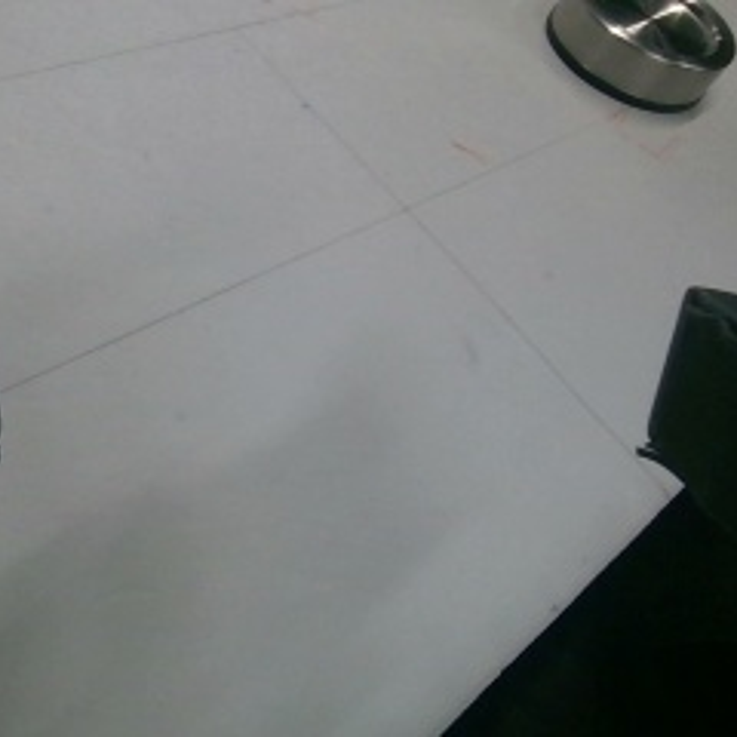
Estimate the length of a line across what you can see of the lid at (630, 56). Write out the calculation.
True size: about 6.7 cm
Edges: (560, 56), (732, 56)
Size in the image = 732 - 560 = 172 px
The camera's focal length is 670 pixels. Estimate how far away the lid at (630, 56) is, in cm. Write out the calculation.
Distance = focal length * true size / size in the image = 670 * 6.7 / 172 = 26.1 cm
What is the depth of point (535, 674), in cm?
13.9
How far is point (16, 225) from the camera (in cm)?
16.6
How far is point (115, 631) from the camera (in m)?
0.125
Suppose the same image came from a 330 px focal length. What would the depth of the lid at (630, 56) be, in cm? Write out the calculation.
Distance = focal length * true size / size in the image = 330 * 6.7 / 172 = 12.9 cm
